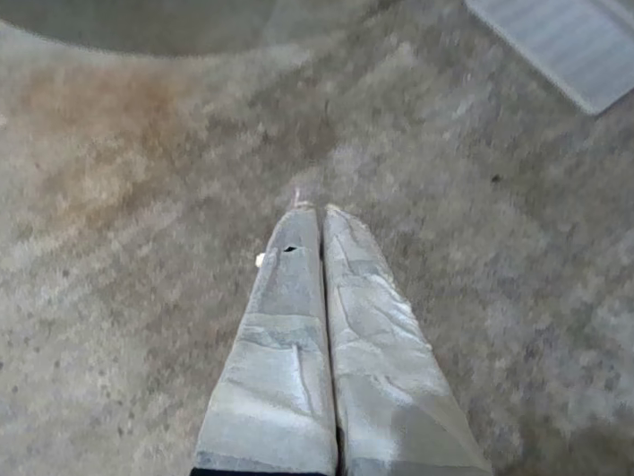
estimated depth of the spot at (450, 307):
29 inches.
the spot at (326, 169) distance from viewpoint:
31 inches.
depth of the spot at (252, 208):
30 inches.
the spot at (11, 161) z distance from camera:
29 inches.
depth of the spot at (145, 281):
28 inches.
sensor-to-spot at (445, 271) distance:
29 inches.
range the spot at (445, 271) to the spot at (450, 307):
2 inches.
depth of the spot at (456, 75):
34 inches.
